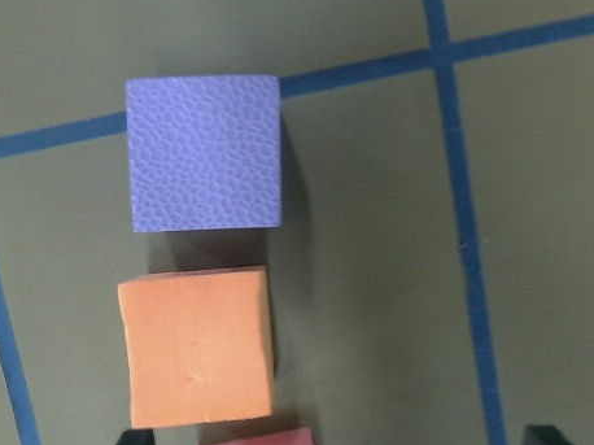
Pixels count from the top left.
What's the distance from my viewpoint to the purple block at x=204, y=132 (inches)?
about 9.4 inches
I'm curious how wide the purple block at x=204, y=132 is. Report lengths in inches.
about 2.3 inches
Determine the distance from the orange block at x=199, y=345 to the purple block at x=204, y=132. Report lengths in inches.
about 3.3 inches
Could you tell me whether the orange block at x=199, y=345 would fit into a gap 4 inches wide?
yes
Tell me how far into the scene the orange block at x=199, y=345 sits, measured from the camera. Report lengths in inches.
about 9.7 inches
